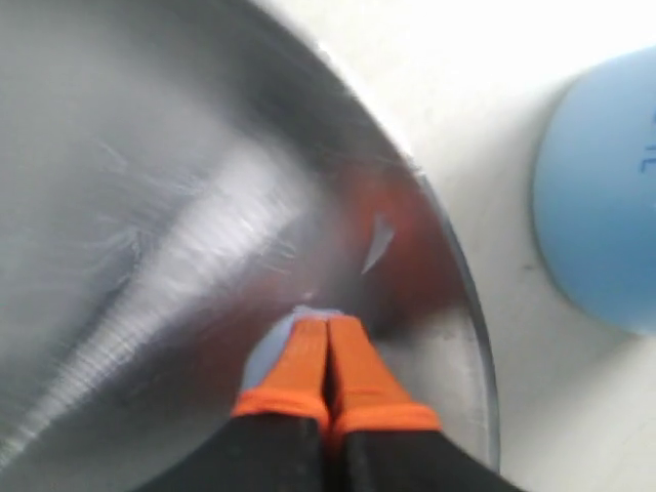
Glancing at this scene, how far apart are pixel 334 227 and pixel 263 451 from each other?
7.0 cm

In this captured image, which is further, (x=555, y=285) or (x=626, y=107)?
(x=555, y=285)

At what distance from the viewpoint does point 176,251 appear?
0.389 ft

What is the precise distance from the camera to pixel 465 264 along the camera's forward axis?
135mm

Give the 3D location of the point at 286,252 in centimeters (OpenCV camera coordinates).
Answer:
(-1.0, 0.7, 12.6)

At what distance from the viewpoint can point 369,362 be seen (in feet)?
0.308

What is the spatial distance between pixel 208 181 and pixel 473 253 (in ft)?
0.252

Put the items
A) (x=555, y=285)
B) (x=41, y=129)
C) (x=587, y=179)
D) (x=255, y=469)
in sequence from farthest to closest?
1. (x=555, y=285)
2. (x=587, y=179)
3. (x=41, y=129)
4. (x=255, y=469)

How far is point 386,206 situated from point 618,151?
0.056 meters

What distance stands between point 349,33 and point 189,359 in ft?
0.295

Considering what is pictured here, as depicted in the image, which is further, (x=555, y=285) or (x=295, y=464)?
(x=555, y=285)

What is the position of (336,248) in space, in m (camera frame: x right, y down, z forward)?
(0.003, 0.007, 0.130)

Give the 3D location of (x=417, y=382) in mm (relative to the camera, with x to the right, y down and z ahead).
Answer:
(25, 43, 136)

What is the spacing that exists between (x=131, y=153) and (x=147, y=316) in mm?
37

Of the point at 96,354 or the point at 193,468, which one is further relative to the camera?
the point at 96,354

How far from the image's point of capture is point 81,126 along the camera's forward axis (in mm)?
110

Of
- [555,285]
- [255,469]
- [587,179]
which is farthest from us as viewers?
[555,285]

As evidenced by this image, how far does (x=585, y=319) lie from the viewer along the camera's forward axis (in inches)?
6.29

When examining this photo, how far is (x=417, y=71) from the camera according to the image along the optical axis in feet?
0.447

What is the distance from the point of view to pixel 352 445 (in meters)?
0.069

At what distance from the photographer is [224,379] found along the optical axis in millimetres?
124

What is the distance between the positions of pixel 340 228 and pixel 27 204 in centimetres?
7.1

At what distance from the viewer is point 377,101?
13.3cm
